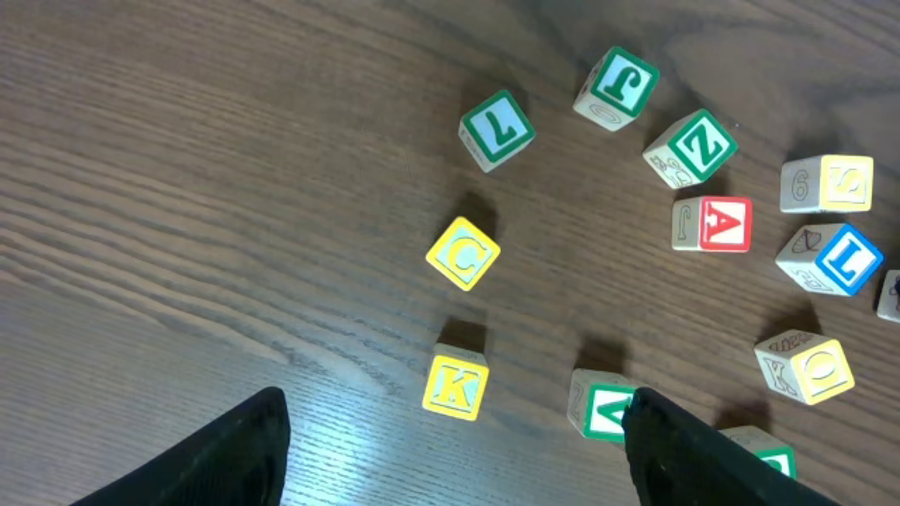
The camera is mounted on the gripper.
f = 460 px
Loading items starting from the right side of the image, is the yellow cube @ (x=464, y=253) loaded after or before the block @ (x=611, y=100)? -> after
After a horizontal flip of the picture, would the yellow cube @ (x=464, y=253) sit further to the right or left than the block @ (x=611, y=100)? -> right
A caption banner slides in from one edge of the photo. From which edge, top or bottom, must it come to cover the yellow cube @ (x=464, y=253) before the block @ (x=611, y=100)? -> bottom
